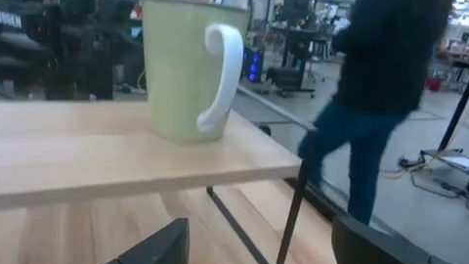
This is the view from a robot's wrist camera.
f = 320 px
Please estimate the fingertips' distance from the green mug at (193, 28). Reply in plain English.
The Euclidean distance from the gripper fingertips to the green mug at (193, 28) is 7.6 inches.

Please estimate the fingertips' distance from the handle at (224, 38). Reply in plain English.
The Euclidean distance from the gripper fingertips to the handle at (224, 38) is 6.8 inches.

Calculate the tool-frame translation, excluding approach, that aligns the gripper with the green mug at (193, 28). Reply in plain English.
In the gripper's frame, pointing the fingers straight at the green mug at (193, 28) calls for a shift of 1.6 inches left and 3.0 inches up.

